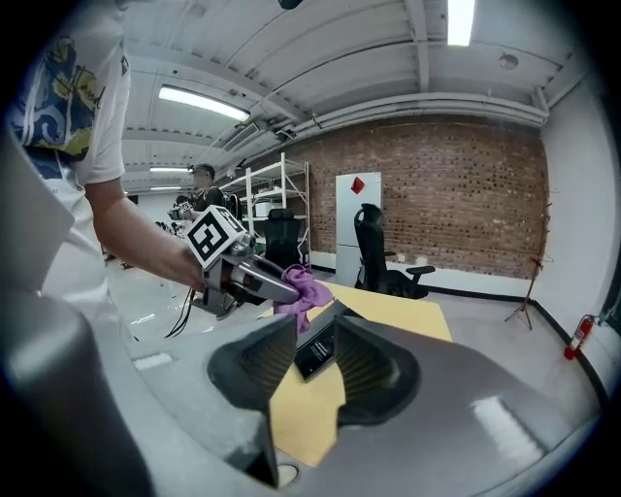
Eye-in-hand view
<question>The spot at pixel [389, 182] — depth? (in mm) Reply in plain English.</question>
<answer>1797 millimetres, roughly.</answer>
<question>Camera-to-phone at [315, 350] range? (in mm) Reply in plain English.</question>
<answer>Close to 279 millimetres.</answer>
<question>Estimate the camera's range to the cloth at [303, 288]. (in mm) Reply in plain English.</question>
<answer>About 219 millimetres.</answer>
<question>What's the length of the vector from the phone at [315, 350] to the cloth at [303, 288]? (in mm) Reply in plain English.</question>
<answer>Around 172 millimetres.</answer>
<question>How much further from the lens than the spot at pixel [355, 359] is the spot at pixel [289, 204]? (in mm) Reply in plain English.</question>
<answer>That's about 2732 millimetres.</answer>
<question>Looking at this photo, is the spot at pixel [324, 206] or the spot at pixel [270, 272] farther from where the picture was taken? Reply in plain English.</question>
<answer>The spot at pixel [324, 206], by depth.</answer>
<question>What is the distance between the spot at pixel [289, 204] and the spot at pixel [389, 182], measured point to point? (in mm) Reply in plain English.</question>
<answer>Roughly 1822 millimetres in a straight line.</answer>
